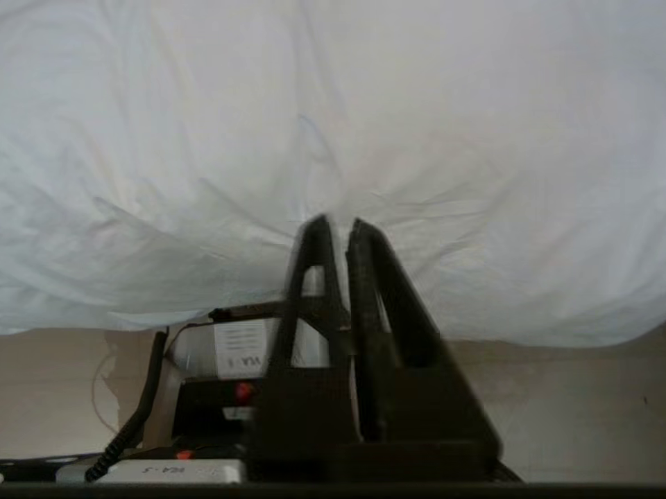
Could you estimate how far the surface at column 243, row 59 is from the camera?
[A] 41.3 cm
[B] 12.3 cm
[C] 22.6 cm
A
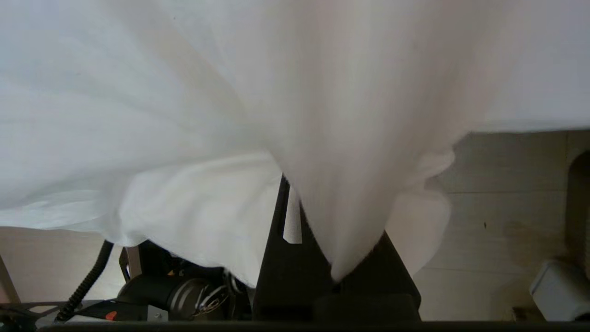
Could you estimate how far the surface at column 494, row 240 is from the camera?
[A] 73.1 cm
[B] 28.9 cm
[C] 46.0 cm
A
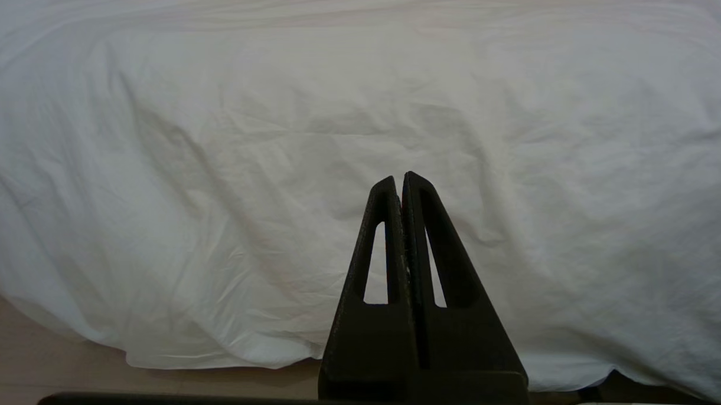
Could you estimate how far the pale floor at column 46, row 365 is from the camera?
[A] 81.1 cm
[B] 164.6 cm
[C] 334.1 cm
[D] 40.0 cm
A
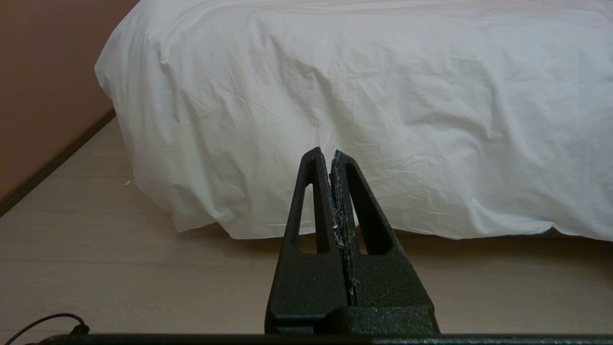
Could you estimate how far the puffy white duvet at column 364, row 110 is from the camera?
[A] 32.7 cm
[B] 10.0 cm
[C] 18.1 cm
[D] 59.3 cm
D
